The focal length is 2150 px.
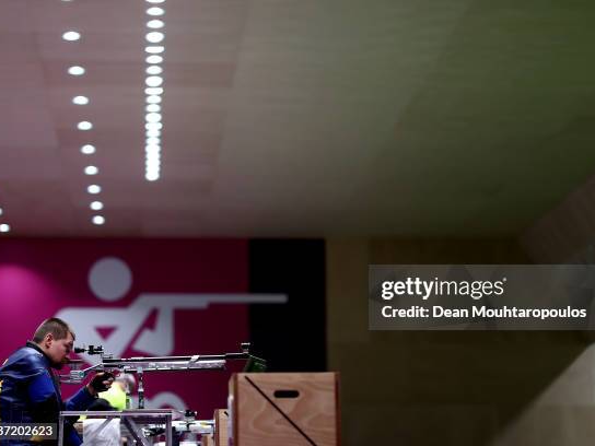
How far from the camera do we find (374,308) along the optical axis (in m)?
19.1

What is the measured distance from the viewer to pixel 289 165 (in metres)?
16.0

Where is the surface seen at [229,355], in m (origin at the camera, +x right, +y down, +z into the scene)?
(-0.31, 0.60, 9.66)

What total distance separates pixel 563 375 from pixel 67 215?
468 centimetres

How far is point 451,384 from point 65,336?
9661mm

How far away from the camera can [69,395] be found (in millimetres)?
18151

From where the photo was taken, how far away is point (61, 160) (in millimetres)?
15392

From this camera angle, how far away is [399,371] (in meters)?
18.9

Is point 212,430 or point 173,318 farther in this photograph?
point 173,318

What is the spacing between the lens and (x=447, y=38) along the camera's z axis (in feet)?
37.4

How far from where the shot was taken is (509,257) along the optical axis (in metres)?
19.0

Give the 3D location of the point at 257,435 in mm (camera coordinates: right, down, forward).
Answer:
(-113, 600, 6075)

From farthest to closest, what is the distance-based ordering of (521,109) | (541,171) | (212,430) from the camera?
(541,171) > (521,109) > (212,430)

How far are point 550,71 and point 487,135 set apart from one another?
2.34m

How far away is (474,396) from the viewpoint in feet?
62.0

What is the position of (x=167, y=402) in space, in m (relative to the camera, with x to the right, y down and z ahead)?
(-1.11, 1.54, 18.40)

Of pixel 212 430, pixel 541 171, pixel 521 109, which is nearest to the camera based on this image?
pixel 212 430

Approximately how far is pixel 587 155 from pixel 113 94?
14.5 feet

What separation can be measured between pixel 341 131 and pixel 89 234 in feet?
15.3

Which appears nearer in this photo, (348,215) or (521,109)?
(521,109)

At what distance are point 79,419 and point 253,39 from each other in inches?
116

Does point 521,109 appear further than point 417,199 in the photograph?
No

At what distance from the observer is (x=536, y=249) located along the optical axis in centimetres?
1882
